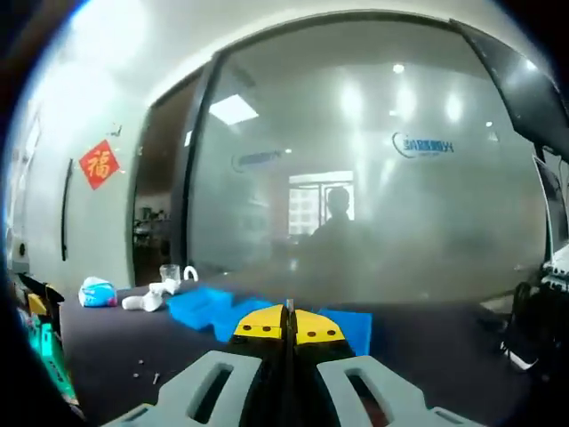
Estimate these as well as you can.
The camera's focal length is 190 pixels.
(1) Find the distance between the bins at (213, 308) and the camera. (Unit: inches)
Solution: 16.1 inches
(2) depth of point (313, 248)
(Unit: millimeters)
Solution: 621 millimeters
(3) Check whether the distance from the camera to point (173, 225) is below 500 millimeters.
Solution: no
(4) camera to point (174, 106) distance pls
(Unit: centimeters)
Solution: 109.4 centimeters
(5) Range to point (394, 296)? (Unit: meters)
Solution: 0.514 meters
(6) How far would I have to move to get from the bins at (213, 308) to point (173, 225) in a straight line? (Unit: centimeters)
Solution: 62.7 centimeters
